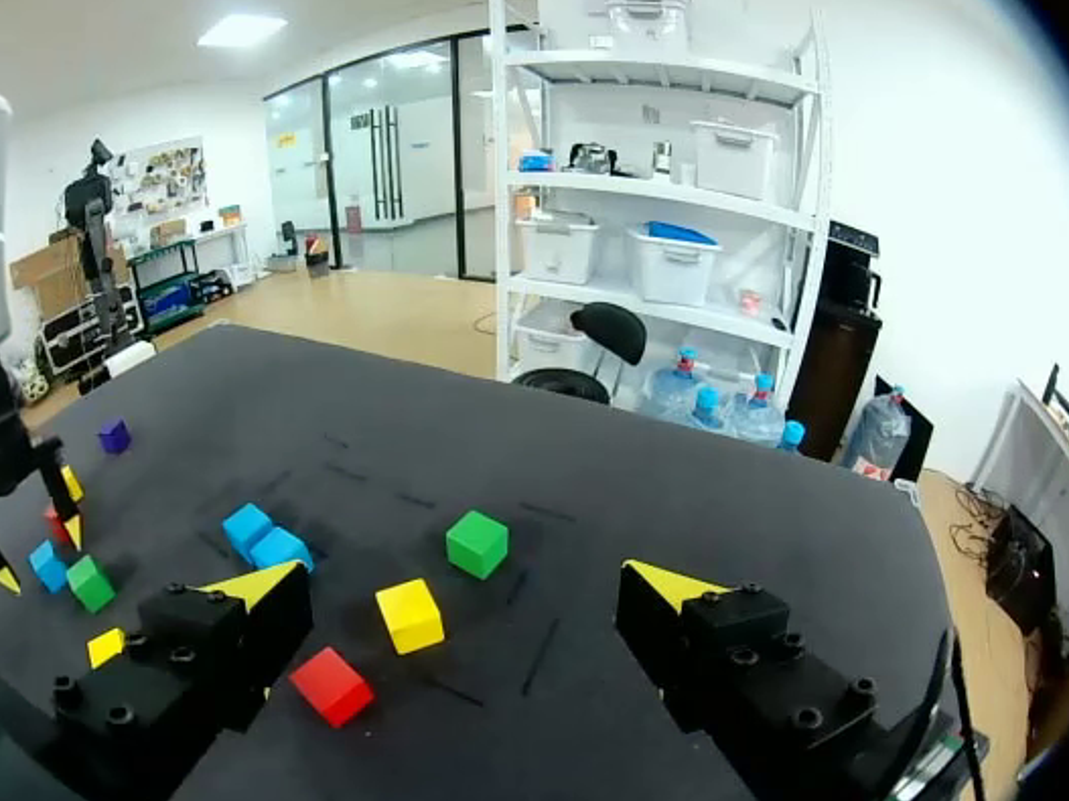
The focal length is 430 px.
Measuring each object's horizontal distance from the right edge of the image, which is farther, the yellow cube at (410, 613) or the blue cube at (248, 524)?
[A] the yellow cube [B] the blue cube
[B]
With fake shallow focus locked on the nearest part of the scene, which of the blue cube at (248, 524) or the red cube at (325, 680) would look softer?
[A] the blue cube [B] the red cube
[A]
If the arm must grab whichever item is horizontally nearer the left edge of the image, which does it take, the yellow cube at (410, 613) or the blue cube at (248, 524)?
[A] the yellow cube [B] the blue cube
[B]
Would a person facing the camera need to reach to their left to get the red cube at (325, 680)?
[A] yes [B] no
[B]
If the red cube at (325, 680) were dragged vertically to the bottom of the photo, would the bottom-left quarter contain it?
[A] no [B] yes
[B]
